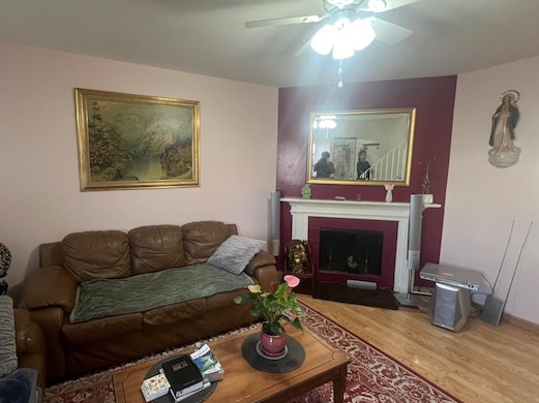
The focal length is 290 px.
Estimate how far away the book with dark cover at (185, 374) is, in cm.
143.7
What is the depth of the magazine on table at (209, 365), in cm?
152.1
